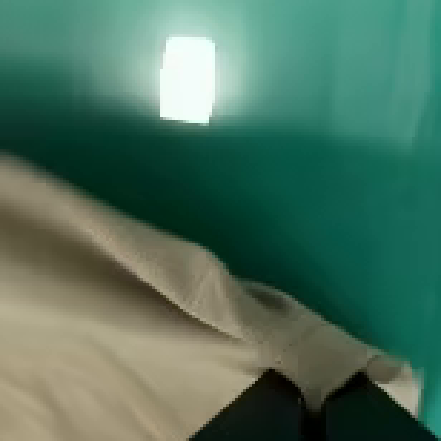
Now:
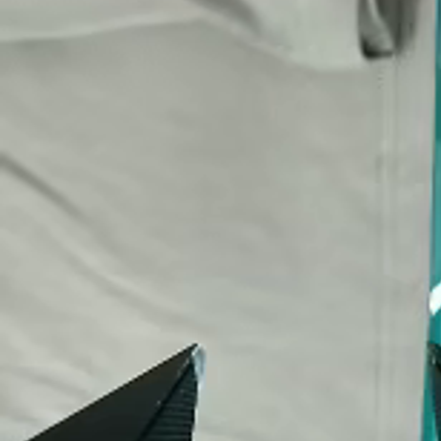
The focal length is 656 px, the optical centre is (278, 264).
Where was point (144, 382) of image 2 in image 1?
on the gripper
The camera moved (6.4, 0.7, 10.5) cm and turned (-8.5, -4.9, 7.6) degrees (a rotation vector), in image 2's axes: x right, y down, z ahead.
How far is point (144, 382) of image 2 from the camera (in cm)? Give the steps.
In image 1: it moves with the camera, so can't triangulate
Depth ≈ 14.2 cm
